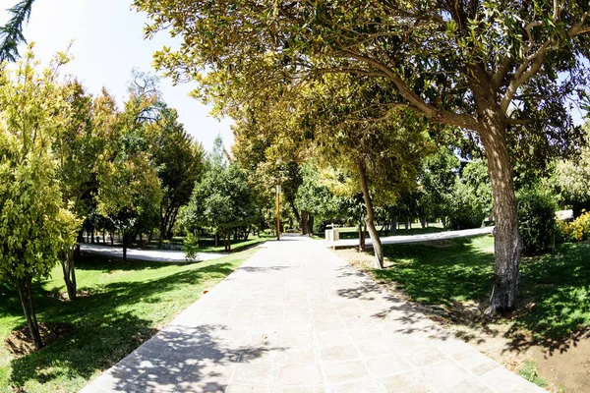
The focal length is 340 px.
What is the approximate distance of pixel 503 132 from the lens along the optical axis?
585 cm

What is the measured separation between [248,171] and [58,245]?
86.8 feet

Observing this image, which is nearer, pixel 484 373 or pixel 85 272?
pixel 484 373

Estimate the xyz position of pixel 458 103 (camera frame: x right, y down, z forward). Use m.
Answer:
(3.49, -1.98, 7.21)

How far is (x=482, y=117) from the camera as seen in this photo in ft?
19.5

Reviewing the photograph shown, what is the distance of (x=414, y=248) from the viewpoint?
1759 centimetres

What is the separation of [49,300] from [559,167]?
25.0 m

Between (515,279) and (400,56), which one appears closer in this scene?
(515,279)

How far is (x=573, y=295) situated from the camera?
207 inches

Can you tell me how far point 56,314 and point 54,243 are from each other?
185 inches

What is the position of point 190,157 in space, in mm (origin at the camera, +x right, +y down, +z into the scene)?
(-10258, -3805, 33156)

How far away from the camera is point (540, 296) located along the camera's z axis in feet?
18.9

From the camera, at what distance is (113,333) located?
5.44 metres

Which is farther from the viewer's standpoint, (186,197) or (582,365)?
(186,197)

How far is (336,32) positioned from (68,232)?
591 centimetres

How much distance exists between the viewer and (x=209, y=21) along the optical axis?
17.5 ft

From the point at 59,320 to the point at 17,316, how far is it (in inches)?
86.6

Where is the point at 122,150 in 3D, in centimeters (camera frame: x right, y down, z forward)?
(-764, -203, 1499)

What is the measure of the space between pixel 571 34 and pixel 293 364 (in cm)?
597

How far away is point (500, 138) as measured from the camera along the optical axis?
5.76m

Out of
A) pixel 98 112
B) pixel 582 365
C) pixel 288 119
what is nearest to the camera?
pixel 582 365

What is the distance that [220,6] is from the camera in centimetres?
543

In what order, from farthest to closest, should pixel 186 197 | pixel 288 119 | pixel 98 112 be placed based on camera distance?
1. pixel 186 197
2. pixel 98 112
3. pixel 288 119
